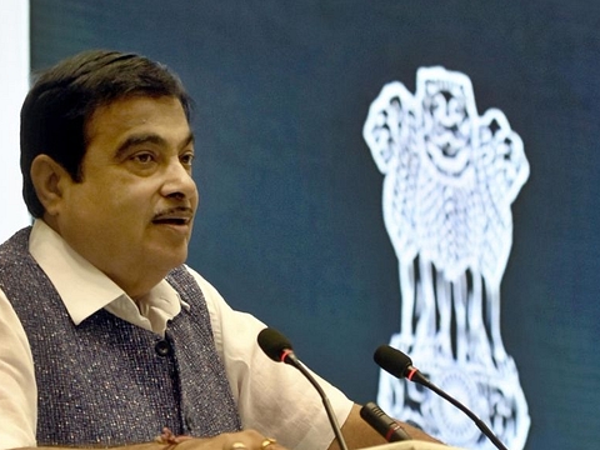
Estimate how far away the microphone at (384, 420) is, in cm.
398.0
